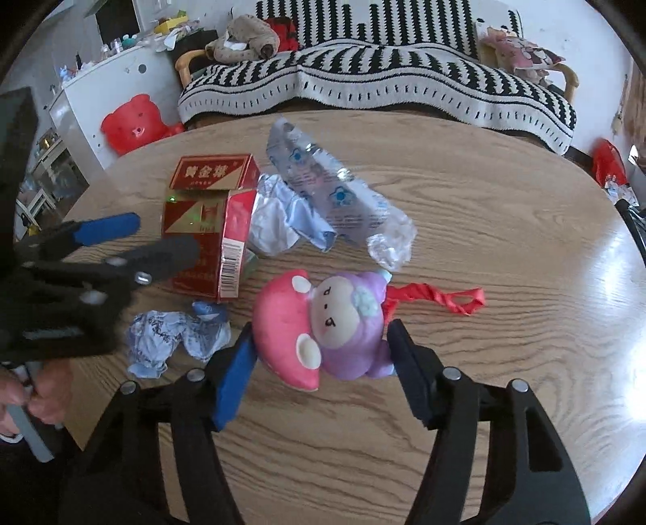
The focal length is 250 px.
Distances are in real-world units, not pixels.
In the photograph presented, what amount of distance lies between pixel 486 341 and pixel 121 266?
199 millimetres

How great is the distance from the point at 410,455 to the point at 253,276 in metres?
0.161

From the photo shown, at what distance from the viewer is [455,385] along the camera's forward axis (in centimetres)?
6.5

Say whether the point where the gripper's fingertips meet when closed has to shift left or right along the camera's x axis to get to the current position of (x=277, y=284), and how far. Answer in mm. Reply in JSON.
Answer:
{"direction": "left", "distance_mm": 23}

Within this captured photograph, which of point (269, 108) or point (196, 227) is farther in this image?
point (269, 108)

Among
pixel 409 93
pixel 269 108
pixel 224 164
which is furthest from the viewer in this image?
pixel 269 108

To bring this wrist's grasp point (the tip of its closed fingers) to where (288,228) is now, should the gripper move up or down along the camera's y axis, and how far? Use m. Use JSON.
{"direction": "up", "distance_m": 0.061}

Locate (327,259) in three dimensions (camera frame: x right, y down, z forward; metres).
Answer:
(0.002, -0.004, 0.182)

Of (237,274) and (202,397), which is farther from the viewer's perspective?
(237,274)

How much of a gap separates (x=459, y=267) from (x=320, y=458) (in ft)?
0.516

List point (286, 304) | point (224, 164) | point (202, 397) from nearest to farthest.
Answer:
1. point (202, 397)
2. point (286, 304)
3. point (224, 164)

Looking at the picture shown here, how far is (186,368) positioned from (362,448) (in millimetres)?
126

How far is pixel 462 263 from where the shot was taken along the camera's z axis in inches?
6.50

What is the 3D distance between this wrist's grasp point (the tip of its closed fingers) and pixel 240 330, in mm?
64

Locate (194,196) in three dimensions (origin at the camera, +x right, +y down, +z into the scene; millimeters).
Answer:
(-82, -43, 137)

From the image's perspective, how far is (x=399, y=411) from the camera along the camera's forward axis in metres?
0.117

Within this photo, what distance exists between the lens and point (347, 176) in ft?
0.517

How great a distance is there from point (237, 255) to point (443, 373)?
12.7 centimetres

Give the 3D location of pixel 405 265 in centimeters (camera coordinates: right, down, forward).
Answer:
(5.8, 0.0, 17.1)

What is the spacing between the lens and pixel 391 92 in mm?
635

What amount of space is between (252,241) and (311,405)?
12.0 cm

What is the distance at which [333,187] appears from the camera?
15.8cm

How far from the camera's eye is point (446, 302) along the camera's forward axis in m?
0.139

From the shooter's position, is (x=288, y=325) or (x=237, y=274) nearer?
(x=288, y=325)

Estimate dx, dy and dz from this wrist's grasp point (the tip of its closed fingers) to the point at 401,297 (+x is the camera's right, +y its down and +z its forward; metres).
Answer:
(0.047, -0.016, 0.019)

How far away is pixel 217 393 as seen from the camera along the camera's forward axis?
0.066m

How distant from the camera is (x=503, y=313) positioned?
0.453ft
